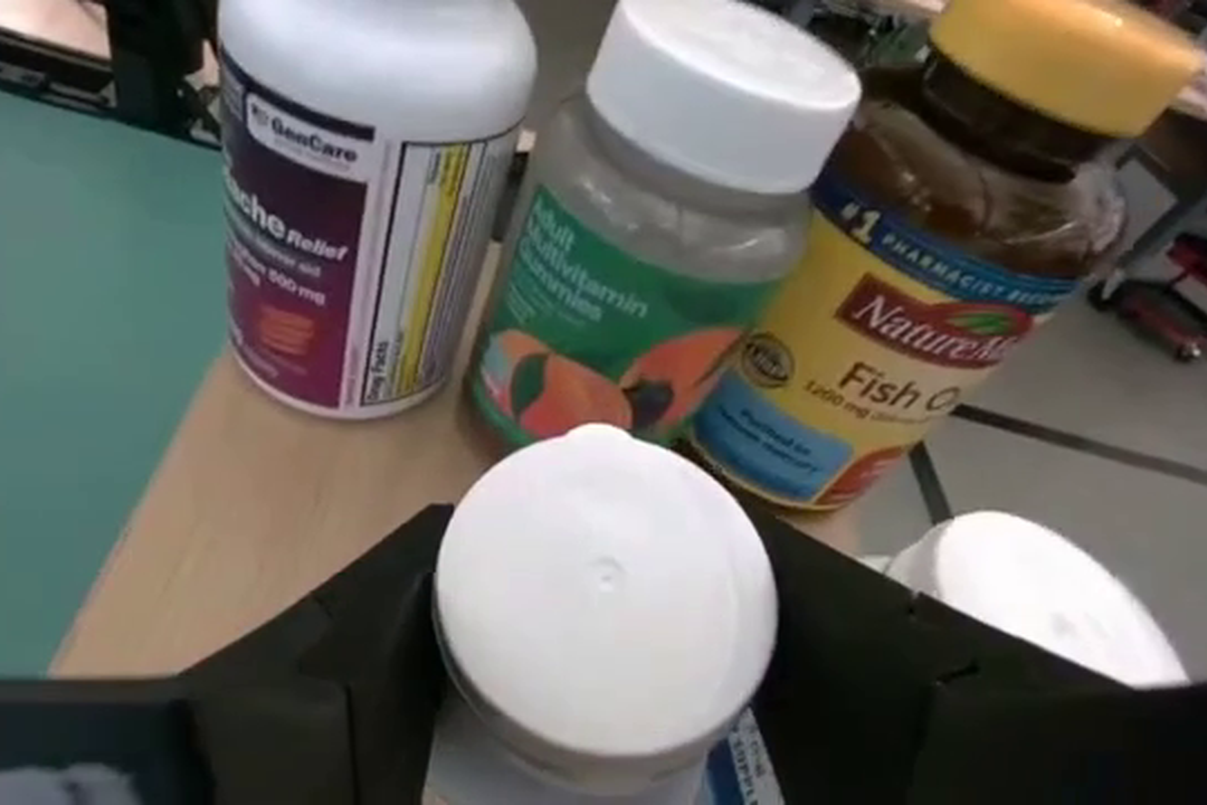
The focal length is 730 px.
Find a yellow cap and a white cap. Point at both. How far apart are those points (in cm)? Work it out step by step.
Yellow cap: at (1067, 61), depth ≈ 12.9 cm
White cap: at (727, 95), depth ≈ 12.5 cm
Gap in the image plane ≈ 6.4 cm
Depth gap = 12.9 - 12.5 = 0.4 cm
Distance = √(gap in the image plane² + depth gap²) = √(6.4² + 0.4²) = 6.4 cm
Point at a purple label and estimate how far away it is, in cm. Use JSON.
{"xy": [360, 182], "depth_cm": 13.9}
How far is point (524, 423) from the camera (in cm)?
17.8
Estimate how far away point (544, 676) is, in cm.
7.3
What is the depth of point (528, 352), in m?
0.165
